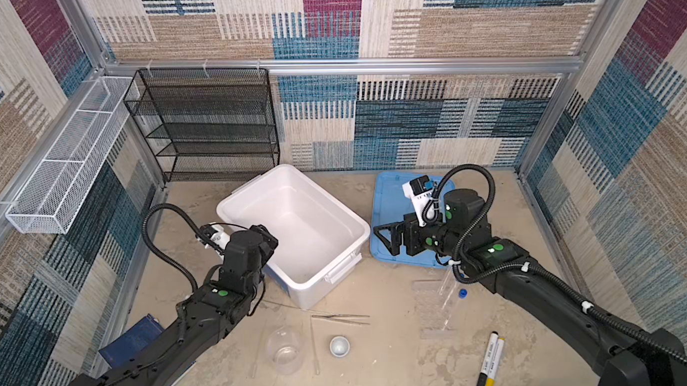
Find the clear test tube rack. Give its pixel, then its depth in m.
(437, 317), 0.909 m
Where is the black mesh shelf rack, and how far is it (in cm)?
(185, 115), 110.6 cm
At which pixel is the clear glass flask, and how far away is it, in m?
(286, 349), 0.885 m
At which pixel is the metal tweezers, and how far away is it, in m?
(343, 317), 0.918 m
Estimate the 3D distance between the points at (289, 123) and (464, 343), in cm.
76.2
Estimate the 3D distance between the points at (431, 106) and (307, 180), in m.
0.444
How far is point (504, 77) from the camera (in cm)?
103.6
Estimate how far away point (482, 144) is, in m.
1.217
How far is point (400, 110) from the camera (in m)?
1.114
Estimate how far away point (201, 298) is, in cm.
59.9
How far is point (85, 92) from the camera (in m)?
0.876
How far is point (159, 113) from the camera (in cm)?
104.4
